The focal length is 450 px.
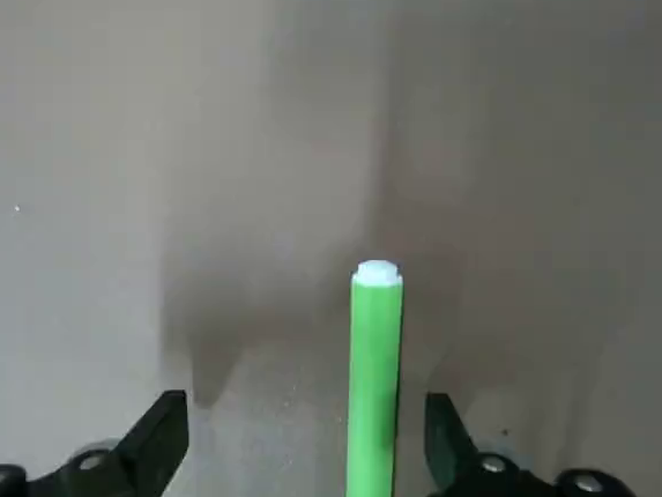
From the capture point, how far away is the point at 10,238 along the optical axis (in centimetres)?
15.7

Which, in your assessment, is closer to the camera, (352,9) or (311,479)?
(352,9)

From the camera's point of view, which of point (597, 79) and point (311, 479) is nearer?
point (597, 79)

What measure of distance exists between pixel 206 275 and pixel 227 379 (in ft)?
0.12

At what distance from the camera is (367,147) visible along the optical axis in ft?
0.45

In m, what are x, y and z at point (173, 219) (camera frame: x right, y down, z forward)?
(-0.052, -0.010, 0.148)

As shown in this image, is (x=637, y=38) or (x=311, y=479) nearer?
(x=637, y=38)

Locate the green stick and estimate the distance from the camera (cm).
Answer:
(374, 391), 14.5 cm

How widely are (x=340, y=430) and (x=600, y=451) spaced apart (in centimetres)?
8.4

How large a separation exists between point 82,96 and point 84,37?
18mm

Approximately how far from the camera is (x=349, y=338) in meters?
0.15

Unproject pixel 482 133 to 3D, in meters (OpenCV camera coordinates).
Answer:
(0.045, -0.034, 0.133)

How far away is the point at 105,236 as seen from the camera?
152 millimetres

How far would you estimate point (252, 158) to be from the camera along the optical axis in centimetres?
14.3

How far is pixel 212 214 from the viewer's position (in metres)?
0.15

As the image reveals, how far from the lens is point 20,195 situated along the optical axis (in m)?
0.15

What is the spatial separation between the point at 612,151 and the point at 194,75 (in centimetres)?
12.8

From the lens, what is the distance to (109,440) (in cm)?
16.2
